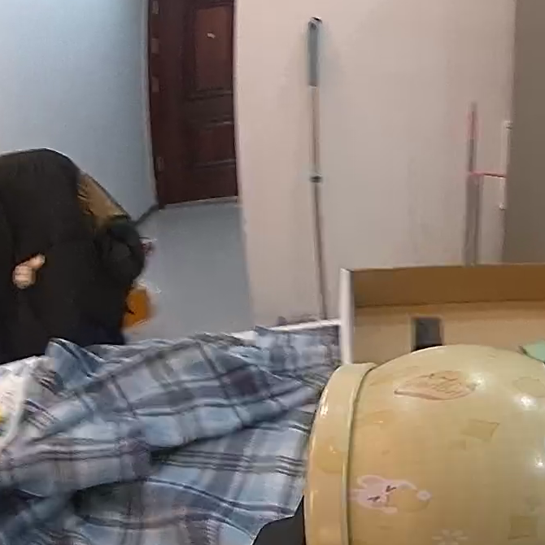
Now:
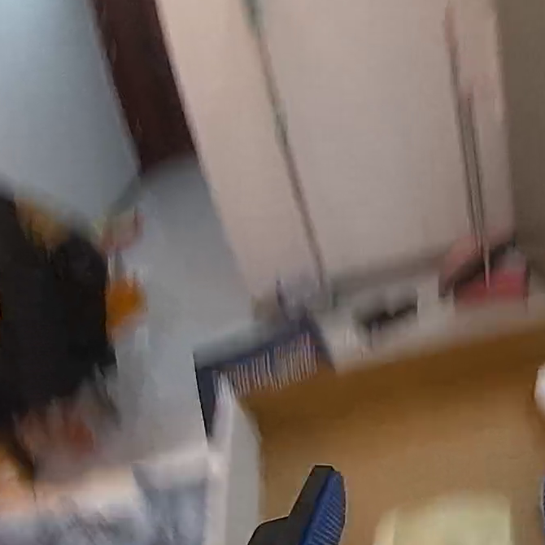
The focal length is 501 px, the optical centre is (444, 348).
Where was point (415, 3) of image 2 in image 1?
[447, 95]
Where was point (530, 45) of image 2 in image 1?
[536, 144]
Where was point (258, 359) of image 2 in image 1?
hidden
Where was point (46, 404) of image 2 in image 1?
hidden
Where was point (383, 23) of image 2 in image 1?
[418, 107]
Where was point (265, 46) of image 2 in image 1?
[316, 106]
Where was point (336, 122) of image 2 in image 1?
[362, 185]
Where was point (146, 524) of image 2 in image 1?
[265, 340]
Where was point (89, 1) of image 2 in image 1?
[145, 26]
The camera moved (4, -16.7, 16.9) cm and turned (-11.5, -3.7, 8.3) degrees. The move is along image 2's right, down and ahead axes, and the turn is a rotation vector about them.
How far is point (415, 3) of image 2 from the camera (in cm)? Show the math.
Match in image 1: (447, 95)
Lens distortion: too large to triangulate
Depth ~ 117.3 cm
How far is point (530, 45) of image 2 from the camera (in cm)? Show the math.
Match in image 1: (536, 144)
Lens distortion: too large to triangulate
Depth ~ 108.8 cm
